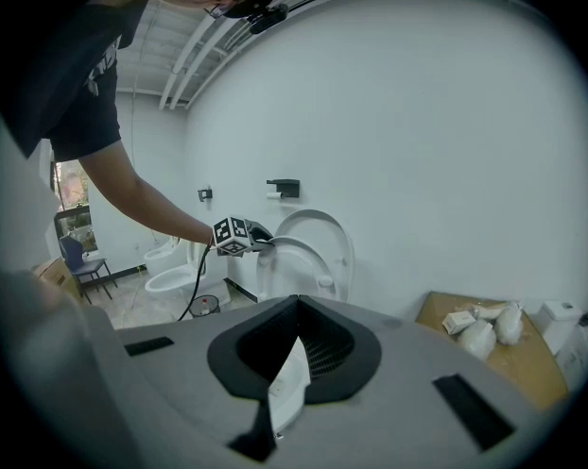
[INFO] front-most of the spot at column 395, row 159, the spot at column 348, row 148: the spot at column 395, row 159
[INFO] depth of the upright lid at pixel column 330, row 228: 0.533 m
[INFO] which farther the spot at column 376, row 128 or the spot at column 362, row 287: the spot at column 362, row 287
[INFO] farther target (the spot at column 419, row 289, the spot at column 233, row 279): the spot at column 233, row 279
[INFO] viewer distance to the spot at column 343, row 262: 0.509 m
